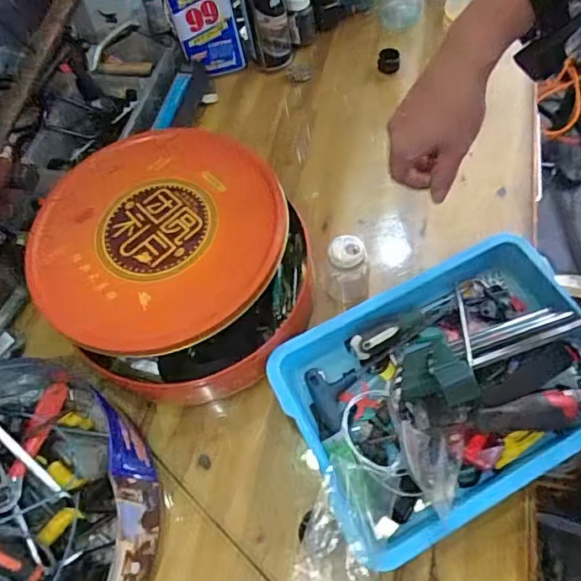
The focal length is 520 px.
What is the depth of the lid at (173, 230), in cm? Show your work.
Opposite edges: (26, 243), (286, 243)
Physical size ≈ 27.9 cm
Size in the image = 286 − 26 = 260 px
Distance = focal length × physical size / size in the image = 520 × 27.9 / 260 = 55.8 cm
